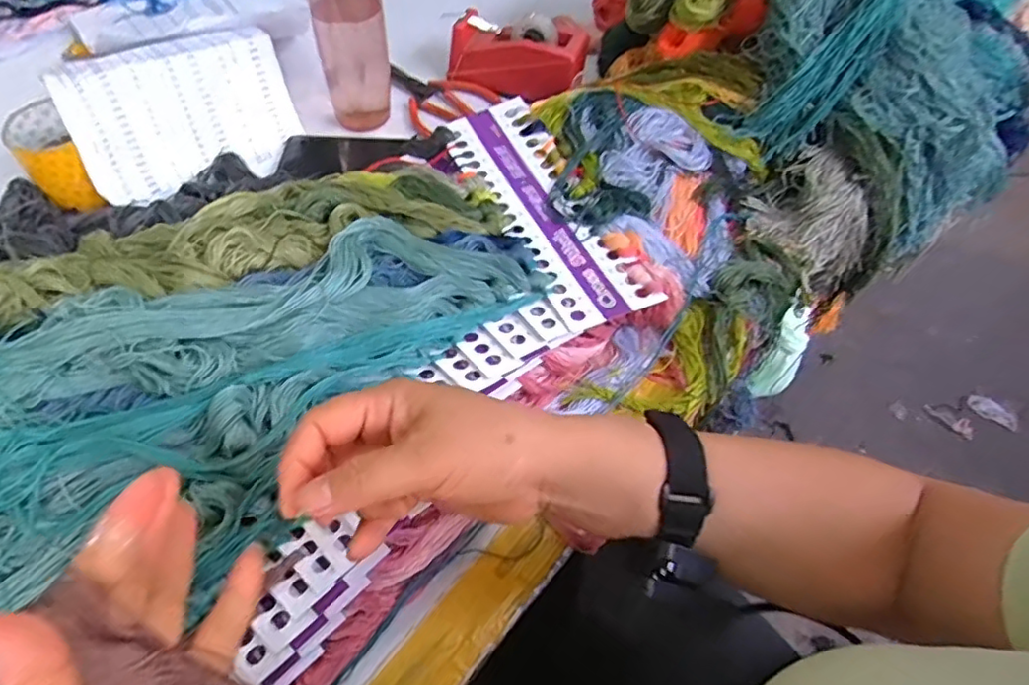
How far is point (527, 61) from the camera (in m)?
0.663
